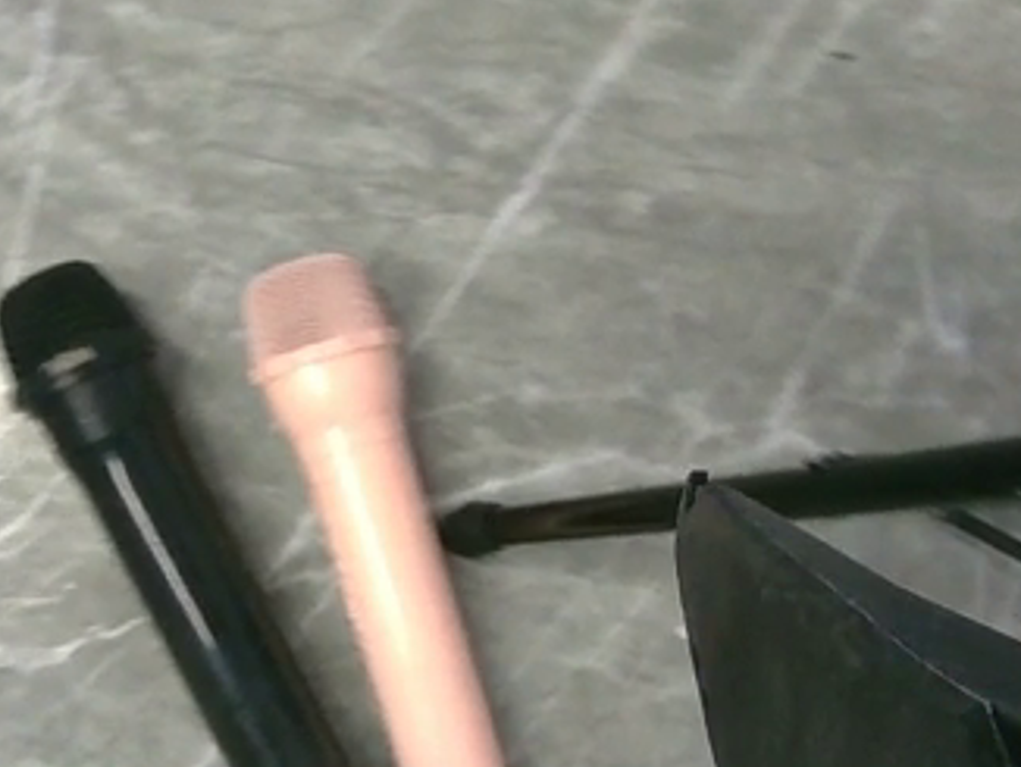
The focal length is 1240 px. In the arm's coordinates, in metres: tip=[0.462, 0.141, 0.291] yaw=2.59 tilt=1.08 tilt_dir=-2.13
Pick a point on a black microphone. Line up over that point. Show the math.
Black microphone: at (79, 349)
Going straight down, the gripper lands at: (343, 574)
Error right in the image ≈ -0.081 m
Error up in the image ≈ 0.067 m
Image right, in the arm's axes = (cos(yaw), sin(yaw)) = (cos(2.59), sin(2.59)) = (-0.852, 0.524)
Image up, in the arm's axes = (-sin(yaw), cos(yaw)) = (-0.524, -0.852)
Move = error right * image right + error up * image up = -0.081 * (-0.852, 0.524) + 0.067 * (-0.524, -0.852) = (0.034, -0.100) m
New position = tip + move = (0.462, 0.141) + (0.034, -0.100) = (0.496, 0.041) m
Length of the move = sqrt(0.034^2 + (-0.100)^2) = 0.106 m
Lined up before the move (within 0.02 m)? 0.106 >= 0.02, so no
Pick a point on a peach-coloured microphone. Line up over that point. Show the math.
Peach-coloured microphone: at (317, 330)
Going straight down, the gripper lands at: (343, 574)
Error right in the image ≈ -0.008 m
Error up in the image ≈ 0.074 m
Image right, in the arm's axes = (cos(yaw), sin(yaw)) = (cos(2.59), sin(2.59)) = (-0.852, 0.524)
Image up, in the arm's axes = (-sin(yaw), cos(yaw)) = (-0.524, -0.852)
Move = error right * image right + error up * image up = -0.008 * (-0.852, 0.524) + 0.074 * (-0.524, -0.852) = (-0.032, -0.067) m
New position = tip + move = (0.462, 0.141) + (-0.032, -0.067) = (0.430, 0.074) m
Length of the move = sqrt((-0.032)^2 + (-0.067)^2) = 0.074 m
Lined up before the move (within 0.02 m)? 0.074 >= 0.02, so no
